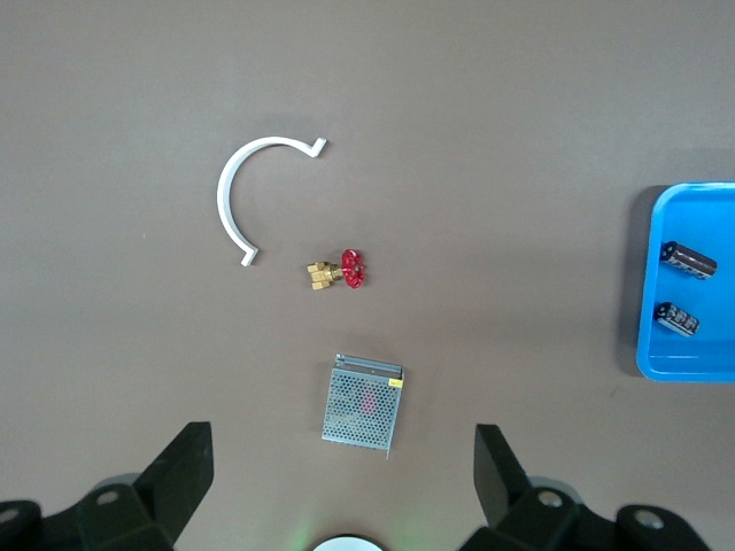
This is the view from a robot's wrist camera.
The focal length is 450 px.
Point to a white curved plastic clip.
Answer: column 225, row 194
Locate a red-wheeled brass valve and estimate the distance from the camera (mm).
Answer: column 339, row 271, 605 mm
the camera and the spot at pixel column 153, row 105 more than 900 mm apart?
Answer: No
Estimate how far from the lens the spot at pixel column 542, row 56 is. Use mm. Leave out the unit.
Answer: 557
